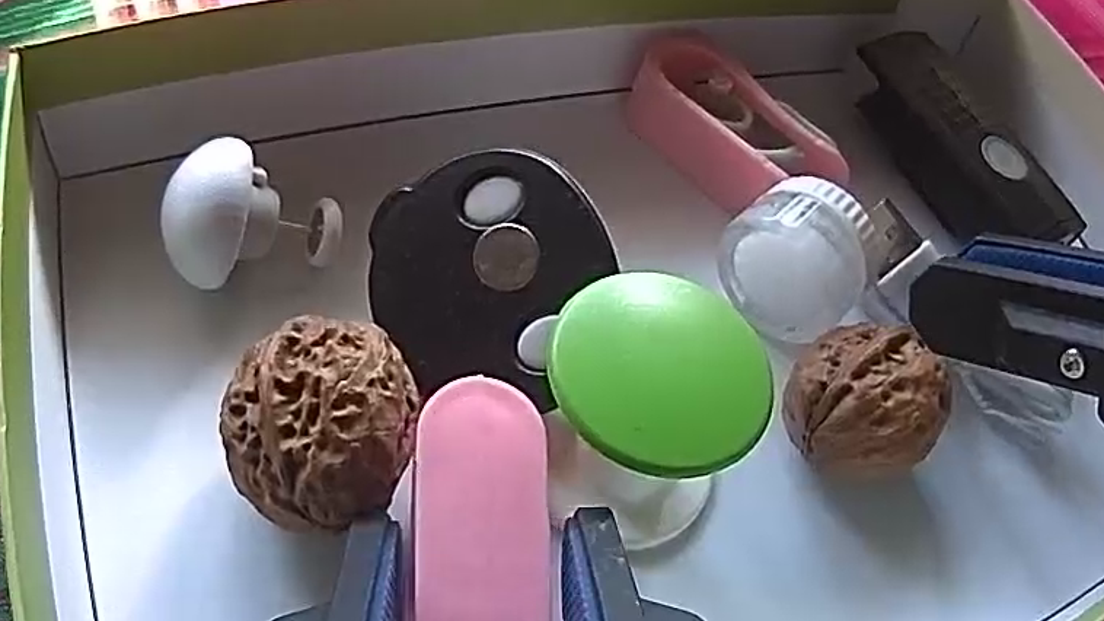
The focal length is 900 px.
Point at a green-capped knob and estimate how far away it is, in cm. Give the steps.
Position in the image: (661, 376)
Edge pixels: (584, 288), (737, 462)
Size in the image = √((737 - 584)² + (462 - 288)²) = 232 px
Actual size ≈ 3.3 cm
Distance = focal length × actual size / size in the image = 900 × 3.3 / 232 = 12.8 cm
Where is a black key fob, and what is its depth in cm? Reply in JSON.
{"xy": [479, 252], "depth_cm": 14.3}
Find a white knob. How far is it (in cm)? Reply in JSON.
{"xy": [217, 231], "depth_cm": 14.1}
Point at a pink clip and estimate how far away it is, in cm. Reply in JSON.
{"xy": [734, 129], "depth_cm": 17.7}
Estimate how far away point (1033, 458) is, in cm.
15.8
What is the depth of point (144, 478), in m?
0.134
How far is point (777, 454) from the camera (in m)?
0.152
